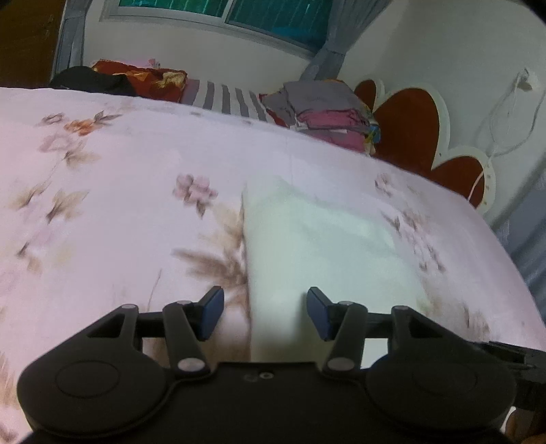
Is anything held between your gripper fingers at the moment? No, my black fingers are apart and don't appear to be gripping anything.
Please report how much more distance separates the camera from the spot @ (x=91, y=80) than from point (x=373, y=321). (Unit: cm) 60.9
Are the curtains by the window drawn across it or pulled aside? They are pulled aside, leaving the window uncovered.
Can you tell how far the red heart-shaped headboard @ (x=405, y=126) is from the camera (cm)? 126.8
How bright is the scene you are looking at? The room is fairly evenly and brightly lit.
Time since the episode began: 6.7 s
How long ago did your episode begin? It began 6.7 s ago.
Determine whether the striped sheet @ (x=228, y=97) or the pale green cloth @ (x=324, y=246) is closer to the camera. pale green cloth
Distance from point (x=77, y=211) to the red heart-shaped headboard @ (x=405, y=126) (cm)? 159.9
